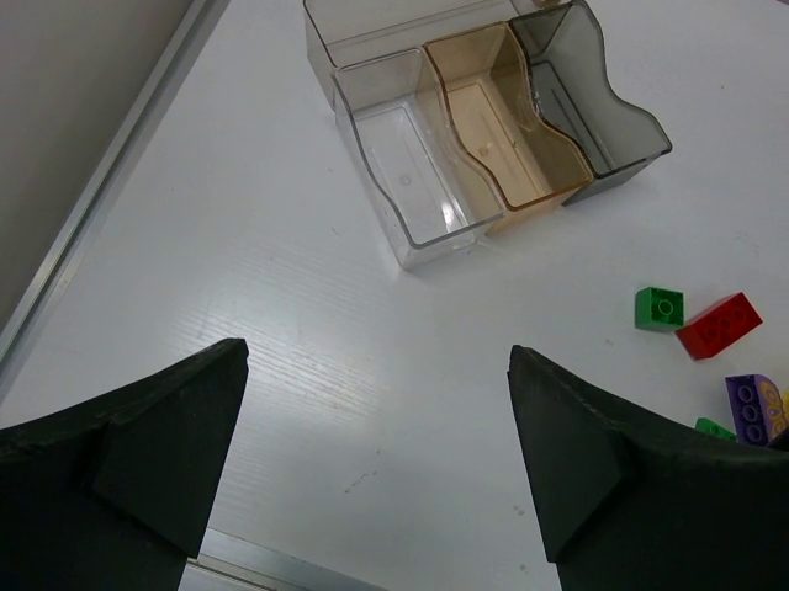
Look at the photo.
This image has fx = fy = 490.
Q1. What is the remaining forward travel for the fingers to reach the small green block located at (x=658, y=307), in inches? Answer in JSON.
A1. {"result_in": 6.8}

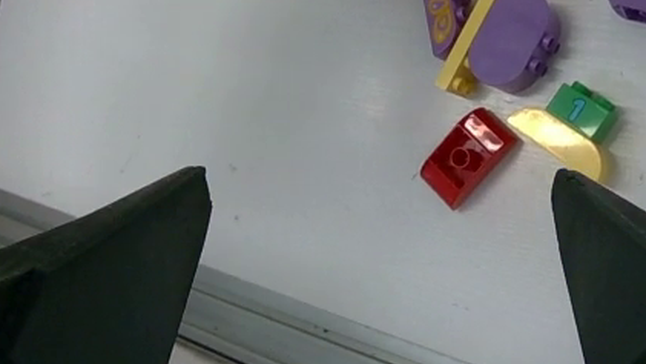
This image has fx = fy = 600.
Q2. What is the remaining forward travel for the fingers to reach the green lego located at (x=583, y=109), in inches? Answer in JSON.
A2. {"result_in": 5.4}

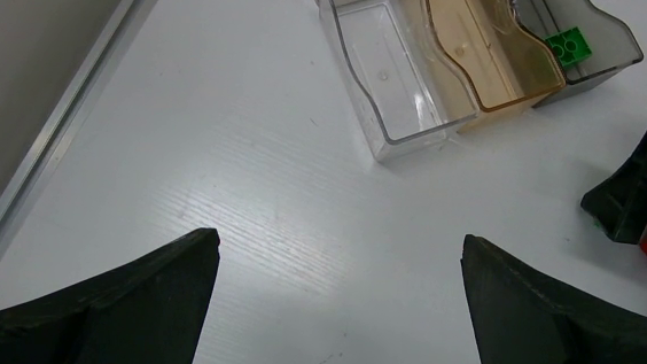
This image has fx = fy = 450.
Q3. What is the remaining forward travel for the fingers to reach the small green block located at (x=570, y=47), in inches? Answer in JSON.
A3. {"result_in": 11.6}

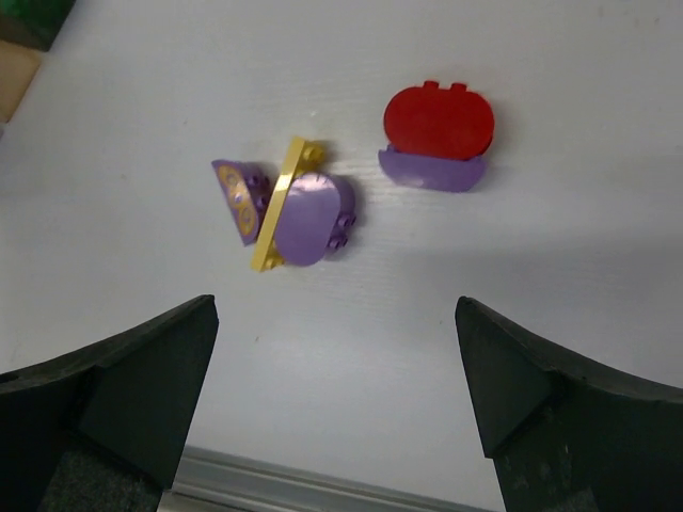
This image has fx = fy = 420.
Q4. What is the remaining forward travel for the fingers to reach the green lego located at (x=32, y=24), in inches? Answer in JSON.
A4. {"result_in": 10.6}

